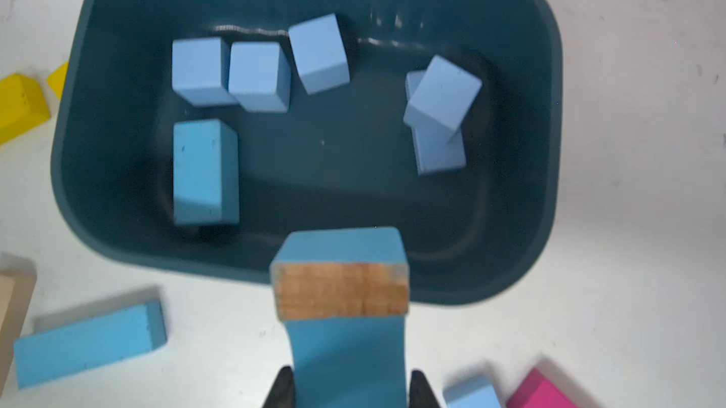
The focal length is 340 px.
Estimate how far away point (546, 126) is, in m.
0.168
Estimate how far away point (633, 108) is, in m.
0.228
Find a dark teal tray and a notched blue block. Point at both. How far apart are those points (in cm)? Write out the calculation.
Dark teal tray: at (418, 4), depth ≈ 21.0 cm
Notched blue block: at (117, 335), depth ≈ 20.8 cm
Offset in the image plane ≈ 26.4 cm
Depth offset = 21.0 - 20.8 = 0.2 cm
Straight-line distance = √(offset in the image plane² + depth offset²) = √(26.4² + 0.2²) = 26.4 cm
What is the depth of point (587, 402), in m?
0.208
